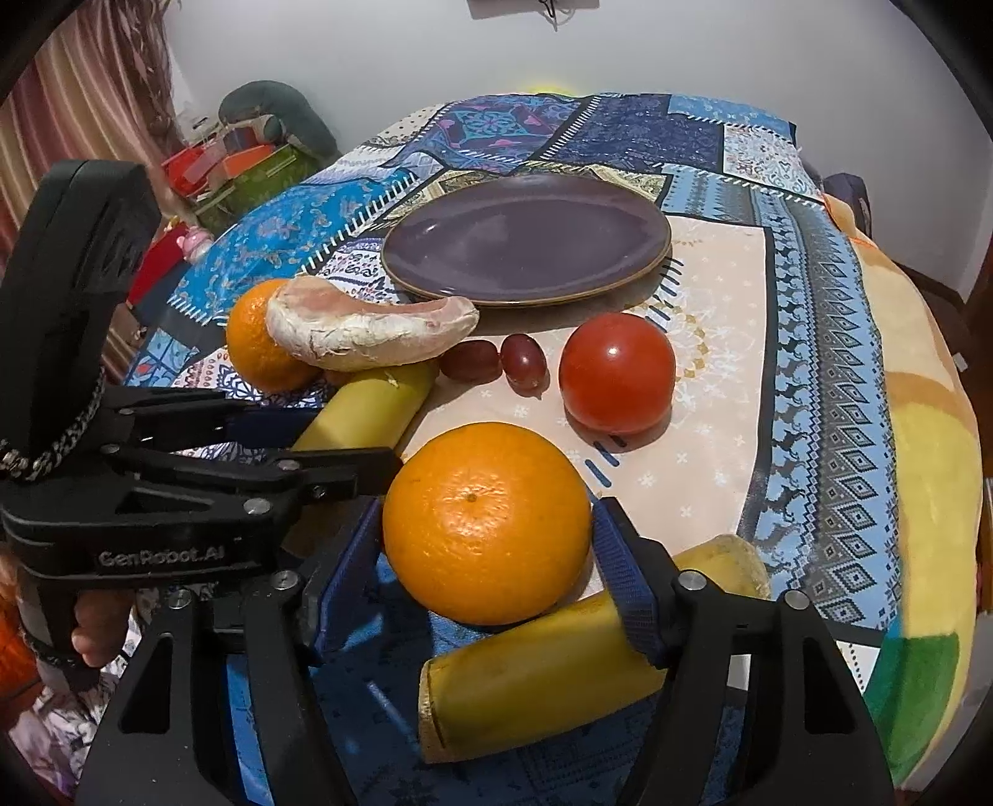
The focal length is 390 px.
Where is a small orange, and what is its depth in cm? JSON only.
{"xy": [488, 524], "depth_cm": 9.1}
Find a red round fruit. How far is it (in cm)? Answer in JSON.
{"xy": [619, 362], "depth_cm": 13.1}
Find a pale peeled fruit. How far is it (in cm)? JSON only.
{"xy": [322, 325], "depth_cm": 14.8}
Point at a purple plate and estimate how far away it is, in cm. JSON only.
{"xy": [535, 239], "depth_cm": 23.9}
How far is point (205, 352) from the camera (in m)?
0.230
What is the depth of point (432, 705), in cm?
7.7
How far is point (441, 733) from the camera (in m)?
0.073
